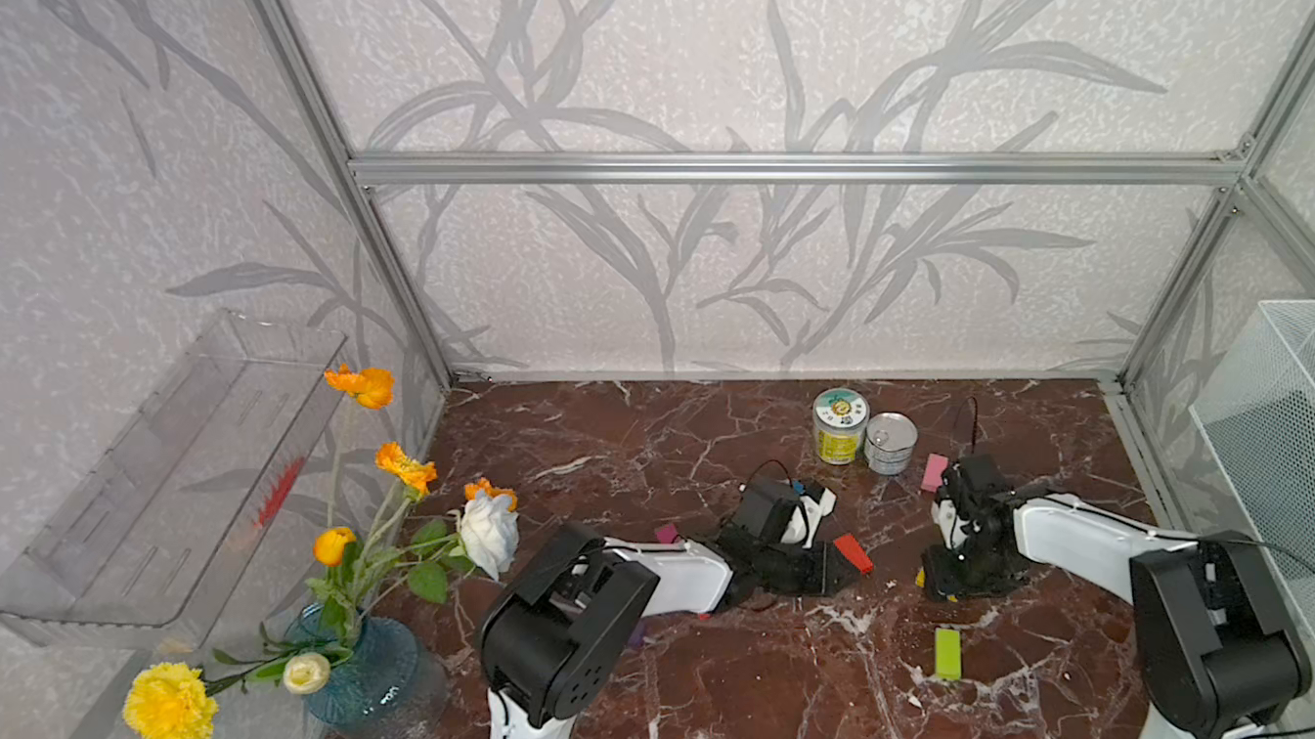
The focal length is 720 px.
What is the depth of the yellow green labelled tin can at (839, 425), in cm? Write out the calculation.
Physical span ≈ 12.6 cm
Edges: (839, 384), (839, 466)
Span in pixels = 466 - 384 = 82 px
Distance = focal length · physical span / span in pixels = 720 · 12.6 / 82 = 110.6 cm
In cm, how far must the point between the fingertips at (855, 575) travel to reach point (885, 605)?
6.4
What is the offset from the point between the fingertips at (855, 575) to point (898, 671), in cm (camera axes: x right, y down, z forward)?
4.8, 11.4, -3.9
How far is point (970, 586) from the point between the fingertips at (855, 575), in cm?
15.0
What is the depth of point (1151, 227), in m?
1.059
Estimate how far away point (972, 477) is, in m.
0.809
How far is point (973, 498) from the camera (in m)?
0.797
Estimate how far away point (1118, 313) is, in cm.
118.2
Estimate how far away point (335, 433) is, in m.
0.972
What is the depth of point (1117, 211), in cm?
104.1
